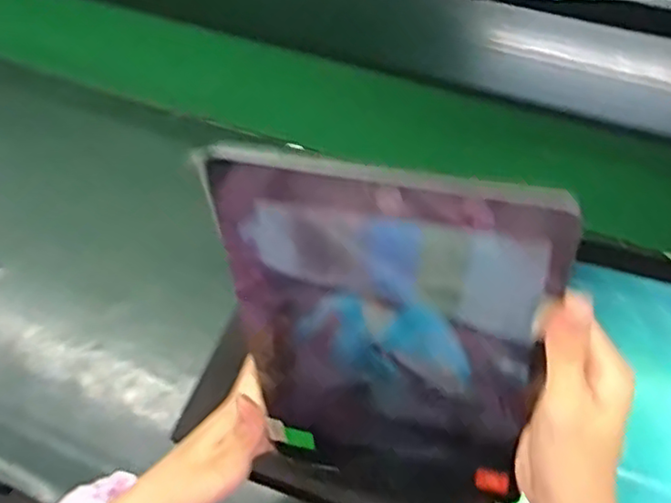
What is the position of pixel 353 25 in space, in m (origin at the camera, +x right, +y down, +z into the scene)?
(0.023, -0.281, 0.813)

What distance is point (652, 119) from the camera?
2.374 ft

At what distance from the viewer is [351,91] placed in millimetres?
720

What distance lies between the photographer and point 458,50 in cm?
77.0

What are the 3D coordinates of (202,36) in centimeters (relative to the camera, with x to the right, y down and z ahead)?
(-15.5, -25.5, 79.3)

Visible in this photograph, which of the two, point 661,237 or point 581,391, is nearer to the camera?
point 581,391

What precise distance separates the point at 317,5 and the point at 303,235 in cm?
59.8

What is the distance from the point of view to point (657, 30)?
29.83 inches

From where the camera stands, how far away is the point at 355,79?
0.728 meters

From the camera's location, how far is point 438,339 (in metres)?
0.339

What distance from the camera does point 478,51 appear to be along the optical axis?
2.497 feet

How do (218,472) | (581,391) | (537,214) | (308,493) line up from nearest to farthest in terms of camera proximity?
(537,214) < (581,391) < (218,472) < (308,493)

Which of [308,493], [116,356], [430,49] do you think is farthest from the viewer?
[430,49]

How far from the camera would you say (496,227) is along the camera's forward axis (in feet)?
0.915

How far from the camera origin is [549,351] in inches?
12.18

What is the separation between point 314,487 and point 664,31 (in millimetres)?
652

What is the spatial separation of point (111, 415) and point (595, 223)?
49.3 centimetres

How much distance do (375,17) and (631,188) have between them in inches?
14.50

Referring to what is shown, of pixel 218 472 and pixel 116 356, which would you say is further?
pixel 116 356

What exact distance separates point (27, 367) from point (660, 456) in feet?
1.769

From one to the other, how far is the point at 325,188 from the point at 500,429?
181 millimetres

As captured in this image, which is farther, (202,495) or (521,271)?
(202,495)

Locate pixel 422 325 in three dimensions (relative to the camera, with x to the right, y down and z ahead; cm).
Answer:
(4.5, 3.8, 33.8)
